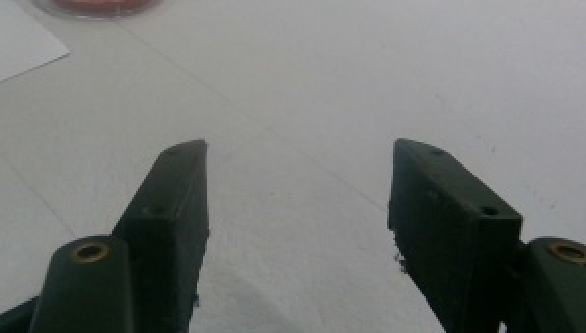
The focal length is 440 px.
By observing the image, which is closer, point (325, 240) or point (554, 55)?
point (325, 240)

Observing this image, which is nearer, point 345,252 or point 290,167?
point 345,252

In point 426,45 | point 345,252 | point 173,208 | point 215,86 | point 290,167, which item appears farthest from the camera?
point 426,45

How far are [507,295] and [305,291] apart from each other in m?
0.086

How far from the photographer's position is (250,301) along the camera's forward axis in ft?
0.479

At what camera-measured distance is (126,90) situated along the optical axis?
0.203m

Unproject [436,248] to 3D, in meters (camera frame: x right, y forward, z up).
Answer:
(0.026, 0.083, -0.015)

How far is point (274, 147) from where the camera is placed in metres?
0.194

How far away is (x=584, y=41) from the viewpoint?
0.301 meters

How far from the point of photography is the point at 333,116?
0.214 m

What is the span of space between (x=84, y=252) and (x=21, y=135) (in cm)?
14.0

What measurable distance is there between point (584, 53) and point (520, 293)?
281mm

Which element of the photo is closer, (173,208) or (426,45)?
(173,208)

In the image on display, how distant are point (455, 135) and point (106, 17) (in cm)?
19.7

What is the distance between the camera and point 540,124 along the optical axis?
0.235 m

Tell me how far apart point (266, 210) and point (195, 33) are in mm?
124

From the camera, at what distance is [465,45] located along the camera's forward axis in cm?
27.6

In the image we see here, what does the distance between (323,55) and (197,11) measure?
8.1 cm

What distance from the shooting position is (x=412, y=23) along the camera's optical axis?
284 millimetres

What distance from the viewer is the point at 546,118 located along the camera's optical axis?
23.9 cm

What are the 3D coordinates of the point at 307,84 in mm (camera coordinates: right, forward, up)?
(7, 227, 42)

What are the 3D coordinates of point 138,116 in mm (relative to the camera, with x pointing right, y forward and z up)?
(-69, 193, 22)

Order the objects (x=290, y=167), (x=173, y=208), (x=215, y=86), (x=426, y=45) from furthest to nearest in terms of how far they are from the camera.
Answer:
(x=426, y=45)
(x=215, y=86)
(x=290, y=167)
(x=173, y=208)
